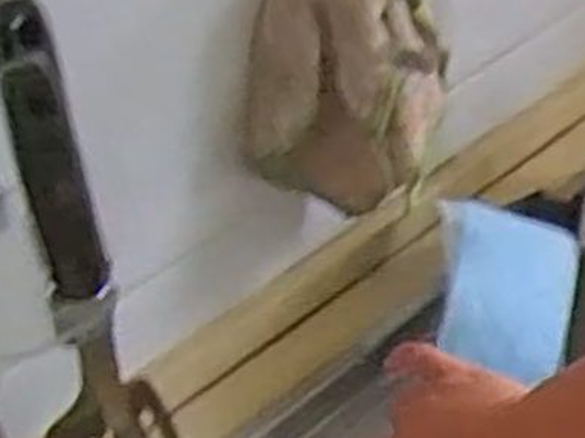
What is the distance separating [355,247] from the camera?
0.804 metres

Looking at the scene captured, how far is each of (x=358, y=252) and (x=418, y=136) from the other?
155 mm

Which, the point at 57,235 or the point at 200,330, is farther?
the point at 200,330

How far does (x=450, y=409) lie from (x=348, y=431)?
182 mm

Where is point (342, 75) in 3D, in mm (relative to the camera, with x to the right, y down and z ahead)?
(28, -82, 643)

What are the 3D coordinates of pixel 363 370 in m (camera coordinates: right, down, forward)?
(0.047, 0.101, 0.751)

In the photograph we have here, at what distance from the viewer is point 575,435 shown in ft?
1.734

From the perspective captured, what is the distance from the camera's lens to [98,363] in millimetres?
528

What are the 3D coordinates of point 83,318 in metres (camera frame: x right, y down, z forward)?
(-0.085, 0.040, 0.457)

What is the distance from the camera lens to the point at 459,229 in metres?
0.737

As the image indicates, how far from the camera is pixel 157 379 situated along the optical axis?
710 millimetres

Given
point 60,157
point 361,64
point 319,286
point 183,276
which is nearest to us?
point 60,157

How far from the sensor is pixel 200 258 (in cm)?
72.5

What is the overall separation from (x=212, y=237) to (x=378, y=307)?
149 mm

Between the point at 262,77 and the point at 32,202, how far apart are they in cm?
23.7

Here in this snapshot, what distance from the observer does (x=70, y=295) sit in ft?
1.497

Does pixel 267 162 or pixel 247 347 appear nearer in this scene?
pixel 267 162

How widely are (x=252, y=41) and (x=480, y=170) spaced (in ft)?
1.004

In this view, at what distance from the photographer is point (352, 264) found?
808 mm

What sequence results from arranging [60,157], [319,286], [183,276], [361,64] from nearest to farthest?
[60,157], [361,64], [183,276], [319,286]

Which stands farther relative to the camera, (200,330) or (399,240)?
(399,240)

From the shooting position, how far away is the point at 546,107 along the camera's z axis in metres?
0.919

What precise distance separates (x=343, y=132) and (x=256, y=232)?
11.3 centimetres
